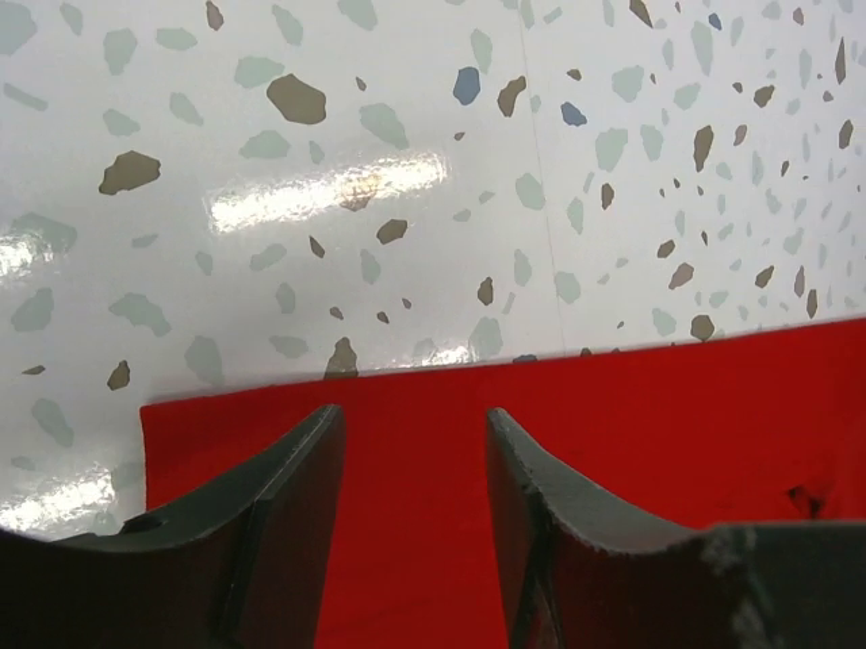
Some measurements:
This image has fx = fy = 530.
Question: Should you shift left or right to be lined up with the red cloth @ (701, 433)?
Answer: right

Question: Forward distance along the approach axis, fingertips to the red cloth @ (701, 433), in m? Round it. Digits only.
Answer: 0.08

